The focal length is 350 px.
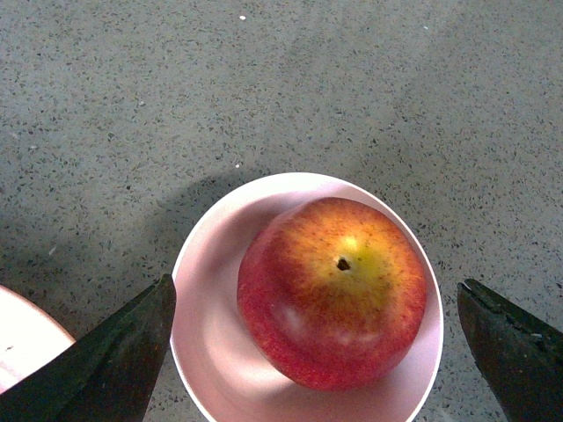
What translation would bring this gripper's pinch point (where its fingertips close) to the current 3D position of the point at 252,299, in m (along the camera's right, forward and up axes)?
(-0.020, 0.028, -0.009)

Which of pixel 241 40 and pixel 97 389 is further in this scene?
pixel 241 40

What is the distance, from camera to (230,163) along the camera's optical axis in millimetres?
211

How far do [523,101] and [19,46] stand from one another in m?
0.37

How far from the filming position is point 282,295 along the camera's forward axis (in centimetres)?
12.1

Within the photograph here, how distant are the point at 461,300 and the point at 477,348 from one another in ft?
0.04

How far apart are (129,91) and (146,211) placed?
83mm

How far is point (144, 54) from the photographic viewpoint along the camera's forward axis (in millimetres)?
233

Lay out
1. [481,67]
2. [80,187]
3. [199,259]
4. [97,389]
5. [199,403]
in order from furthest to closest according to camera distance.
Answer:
[481,67], [80,187], [199,259], [199,403], [97,389]

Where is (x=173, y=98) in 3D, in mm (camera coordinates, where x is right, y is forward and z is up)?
(-68, 223, 75)

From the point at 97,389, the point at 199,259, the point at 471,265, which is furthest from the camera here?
the point at 471,265

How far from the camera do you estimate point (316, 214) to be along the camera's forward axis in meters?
0.14

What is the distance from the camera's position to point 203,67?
0.24m

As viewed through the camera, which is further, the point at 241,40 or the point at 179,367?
the point at 241,40

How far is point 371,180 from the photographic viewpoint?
0.740 ft

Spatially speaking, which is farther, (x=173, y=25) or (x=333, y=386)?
(x=173, y=25)

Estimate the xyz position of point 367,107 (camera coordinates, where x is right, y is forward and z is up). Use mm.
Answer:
(62, 251, 78)

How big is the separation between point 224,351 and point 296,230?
7.3 cm

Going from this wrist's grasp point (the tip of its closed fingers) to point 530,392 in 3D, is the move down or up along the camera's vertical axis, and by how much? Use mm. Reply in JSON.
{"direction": "down", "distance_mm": 17}

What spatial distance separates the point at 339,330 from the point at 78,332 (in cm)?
12.4

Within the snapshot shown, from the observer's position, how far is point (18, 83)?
0.677 ft

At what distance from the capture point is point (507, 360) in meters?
0.08

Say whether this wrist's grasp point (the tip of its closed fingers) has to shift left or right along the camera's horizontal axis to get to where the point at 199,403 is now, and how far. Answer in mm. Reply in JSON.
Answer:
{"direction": "left", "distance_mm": 36}

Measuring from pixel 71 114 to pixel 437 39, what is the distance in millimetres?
290

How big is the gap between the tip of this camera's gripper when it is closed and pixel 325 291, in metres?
0.02

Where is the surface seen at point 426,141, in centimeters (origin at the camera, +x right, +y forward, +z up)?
(10.3, 24.8, 5.3)

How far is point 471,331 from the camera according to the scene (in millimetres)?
94
